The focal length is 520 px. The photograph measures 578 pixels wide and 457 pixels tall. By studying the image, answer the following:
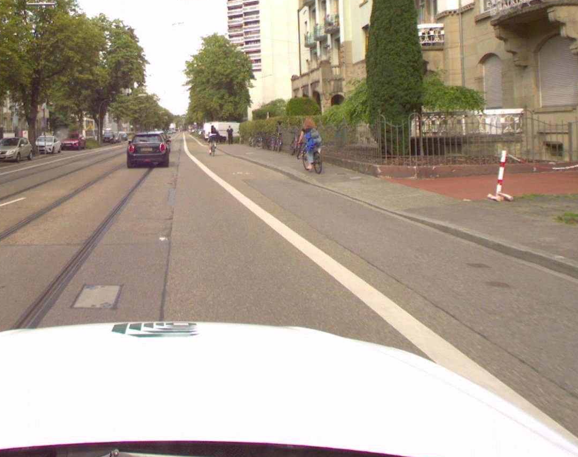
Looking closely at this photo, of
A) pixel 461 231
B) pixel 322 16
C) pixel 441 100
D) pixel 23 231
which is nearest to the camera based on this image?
pixel 23 231

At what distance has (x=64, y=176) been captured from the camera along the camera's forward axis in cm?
1623

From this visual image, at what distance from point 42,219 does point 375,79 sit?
10.8 meters

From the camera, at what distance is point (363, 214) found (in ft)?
32.0

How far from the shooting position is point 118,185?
44.6 ft

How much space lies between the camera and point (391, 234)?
8.05 meters

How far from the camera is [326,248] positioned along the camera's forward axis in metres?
6.87

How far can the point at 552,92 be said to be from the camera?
17.8 meters

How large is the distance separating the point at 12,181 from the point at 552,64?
17003 millimetres

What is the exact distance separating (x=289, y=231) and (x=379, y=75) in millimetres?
9352

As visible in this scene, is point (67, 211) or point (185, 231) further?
point (67, 211)

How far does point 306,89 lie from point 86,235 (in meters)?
33.6

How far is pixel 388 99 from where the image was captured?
51.7 ft

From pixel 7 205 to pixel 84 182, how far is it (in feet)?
15.5

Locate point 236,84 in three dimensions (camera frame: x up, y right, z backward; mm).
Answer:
(18145, -6699, -65865)

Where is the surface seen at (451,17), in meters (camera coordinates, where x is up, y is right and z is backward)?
(8.51, 6.40, -22.38)

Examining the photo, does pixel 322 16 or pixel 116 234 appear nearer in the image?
pixel 116 234

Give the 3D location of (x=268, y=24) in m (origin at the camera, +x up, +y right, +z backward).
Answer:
(29.34, -2.87, -74.76)

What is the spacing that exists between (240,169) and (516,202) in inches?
410

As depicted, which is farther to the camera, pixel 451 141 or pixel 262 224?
pixel 451 141

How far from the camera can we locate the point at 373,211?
1021 cm

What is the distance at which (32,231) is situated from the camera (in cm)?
737

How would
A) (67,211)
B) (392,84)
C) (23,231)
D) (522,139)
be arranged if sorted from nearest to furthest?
(23,231) < (67,211) < (392,84) < (522,139)
